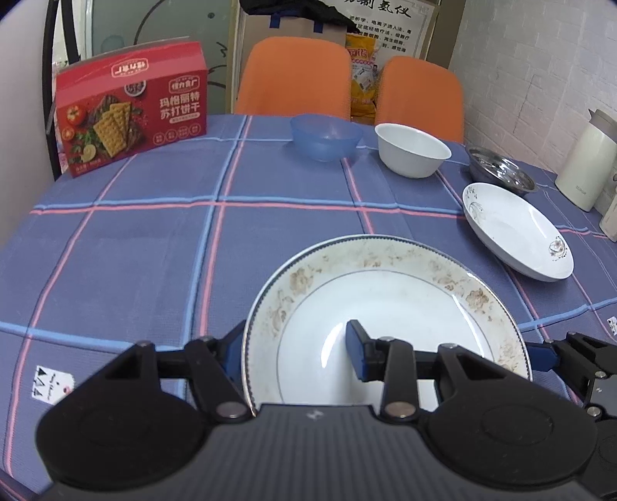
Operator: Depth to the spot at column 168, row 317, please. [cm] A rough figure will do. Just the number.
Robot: 18
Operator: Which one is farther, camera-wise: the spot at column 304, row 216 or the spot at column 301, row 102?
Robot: spot at column 301, row 102
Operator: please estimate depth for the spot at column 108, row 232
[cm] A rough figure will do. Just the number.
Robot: 22
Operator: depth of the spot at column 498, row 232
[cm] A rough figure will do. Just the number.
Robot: 31
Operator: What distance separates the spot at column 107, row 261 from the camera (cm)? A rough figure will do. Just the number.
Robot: 20
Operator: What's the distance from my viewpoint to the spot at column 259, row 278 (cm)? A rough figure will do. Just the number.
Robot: 21
